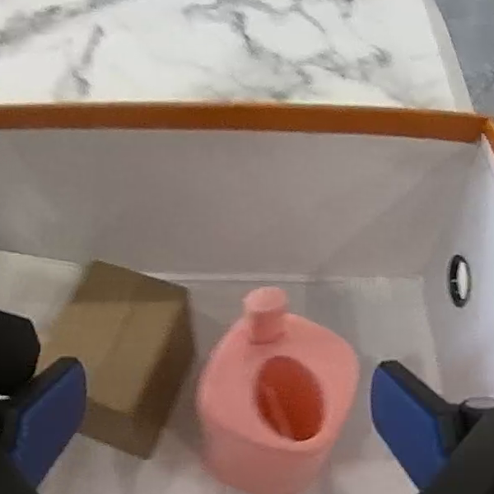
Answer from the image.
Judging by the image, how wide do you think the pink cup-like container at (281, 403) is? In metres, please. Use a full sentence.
The real width of the pink cup-like container at (281, 403) is roughly 0.053 metres.
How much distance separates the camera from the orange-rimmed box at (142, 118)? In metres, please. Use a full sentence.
The orange-rimmed box at (142, 118) has a depth from the camera of 0.230 metres.
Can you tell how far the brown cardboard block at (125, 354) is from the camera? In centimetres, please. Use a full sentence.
Relative to the camera, the brown cardboard block at (125, 354) sits at a depth of 22.8 centimetres.
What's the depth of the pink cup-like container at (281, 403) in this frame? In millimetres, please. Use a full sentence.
From the viewpoint of this photo, the pink cup-like container at (281, 403) is 217 millimetres away.
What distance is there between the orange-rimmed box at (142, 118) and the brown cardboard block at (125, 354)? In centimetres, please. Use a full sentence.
The direct distance between the orange-rimmed box at (142, 118) and the brown cardboard block at (125, 354) works out to 8.9 centimetres.
